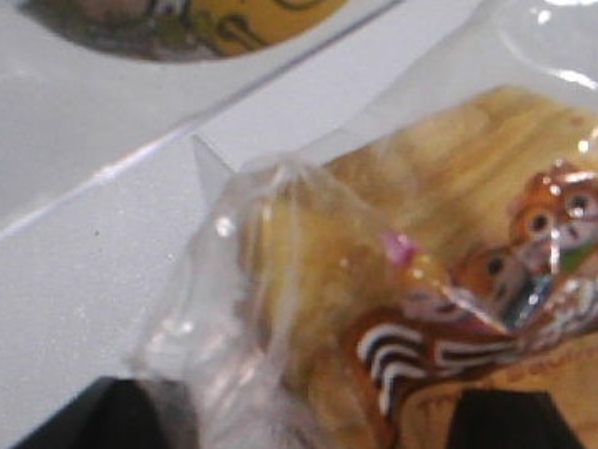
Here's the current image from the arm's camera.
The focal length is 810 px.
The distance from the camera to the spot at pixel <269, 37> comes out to 12 cm.
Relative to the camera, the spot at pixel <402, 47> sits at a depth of 40 cm.
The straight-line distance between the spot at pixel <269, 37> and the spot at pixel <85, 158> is 26 cm.
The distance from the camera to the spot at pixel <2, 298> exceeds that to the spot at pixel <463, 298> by 21 cm.
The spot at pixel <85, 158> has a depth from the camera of 36 cm.
